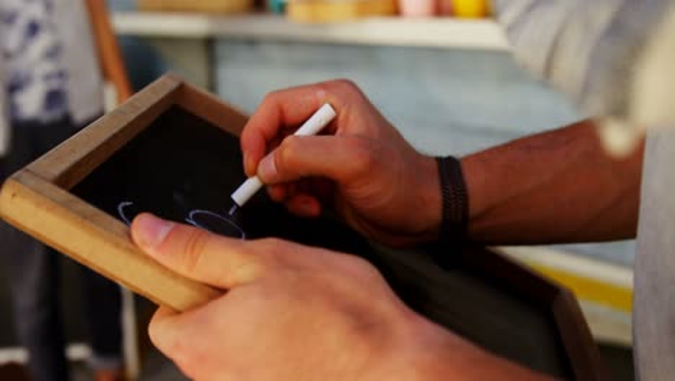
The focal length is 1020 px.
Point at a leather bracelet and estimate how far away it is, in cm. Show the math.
Pixel: (453, 201)
Edges: (450, 156), (456, 244)
Size in the image = √((456 − 450)² + (244 − 156)²) = 88 px
Actual size ≈ 5.8 cm
Depth = focal length × actual size ÷ size in the image = 1020 × 5.8 ÷ 88 = 67.2 cm
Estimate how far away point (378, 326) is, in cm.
46.9
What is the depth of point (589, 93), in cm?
57.0
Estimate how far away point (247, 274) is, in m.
0.47
